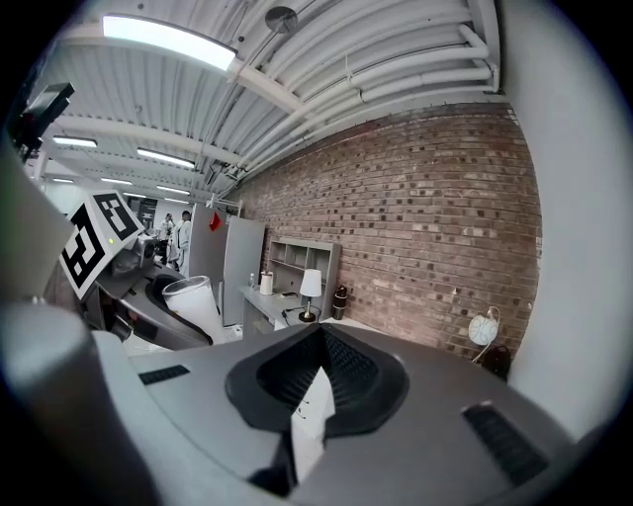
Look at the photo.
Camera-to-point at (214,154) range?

Estimated at 2.12 m.

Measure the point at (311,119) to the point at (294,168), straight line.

About 0.67 m.

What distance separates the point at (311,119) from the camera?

Roughly 1.20 m.

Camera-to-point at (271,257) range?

About 1.67 m from the camera.

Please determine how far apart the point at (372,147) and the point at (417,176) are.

They're about 0.49 m apart.

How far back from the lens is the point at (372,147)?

The camera is 1.09 m from the point at (372,147).

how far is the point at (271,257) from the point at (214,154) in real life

It's about 2.35 m.

